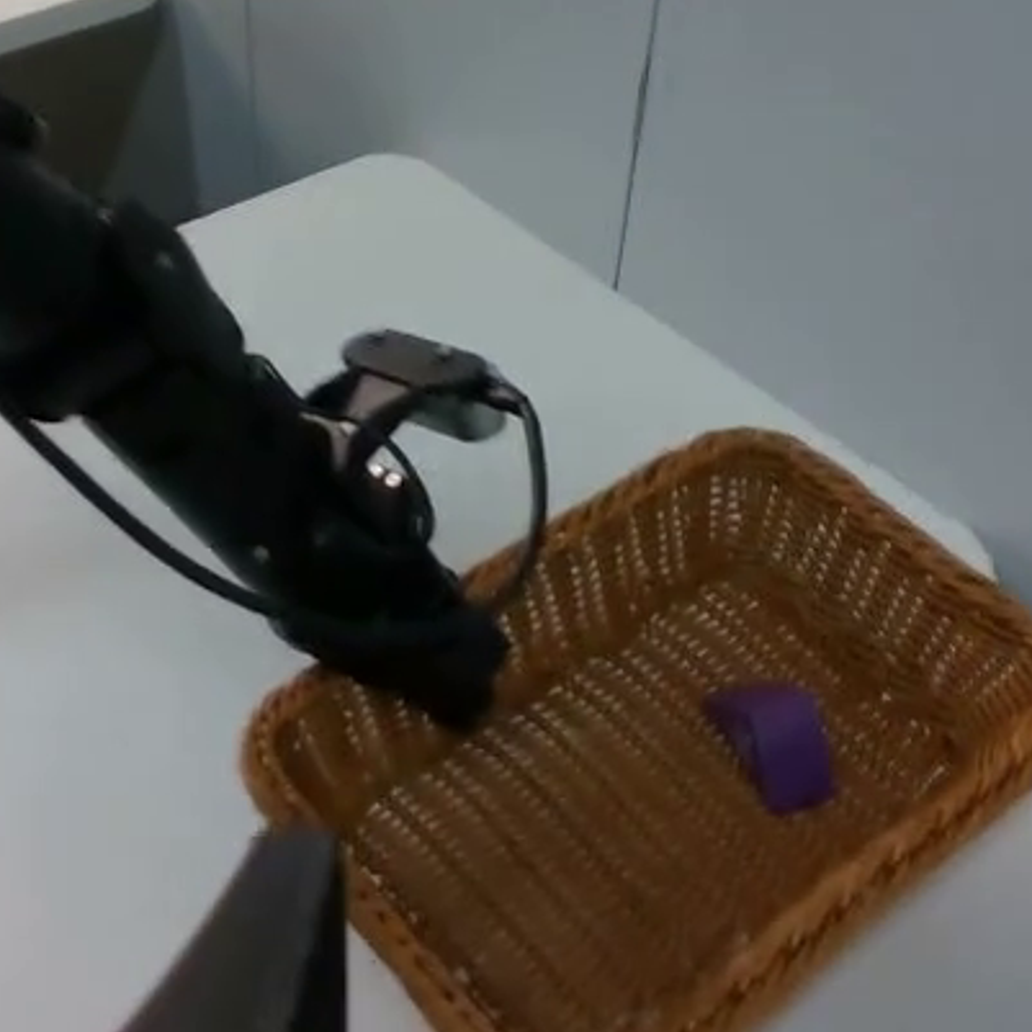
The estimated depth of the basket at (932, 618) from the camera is 27 inches.
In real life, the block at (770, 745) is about 2 inches long.
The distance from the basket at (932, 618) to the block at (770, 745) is 4 inches.
